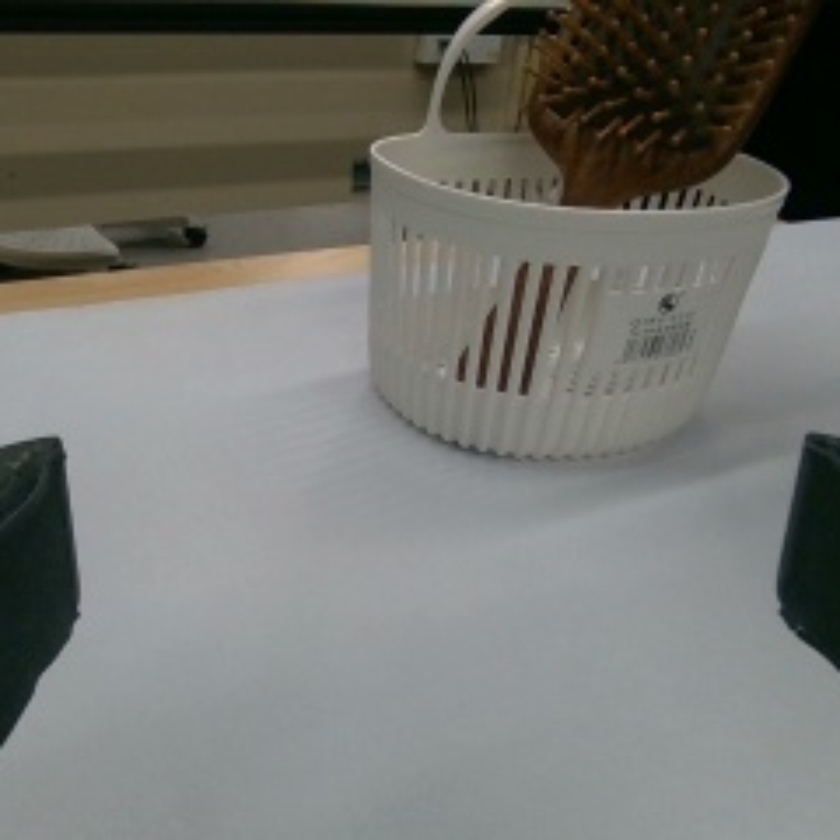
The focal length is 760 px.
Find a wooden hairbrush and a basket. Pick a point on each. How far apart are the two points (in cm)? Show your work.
Wooden hairbrush: at (659, 71), depth ≈ 26.5 cm
Basket: at (617, 285), depth ≈ 24.9 cm
Gap across the image ≈ 8.1 cm
Depth gap = 26.5 - 24.9 = 1.6 cm
Straight-line distance = √(gap across the image² + depth gap²) = √(8.1² + 1.6²) = 8.3 cm
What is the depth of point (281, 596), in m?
0.23
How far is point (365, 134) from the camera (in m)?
1.52
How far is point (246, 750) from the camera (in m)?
0.18
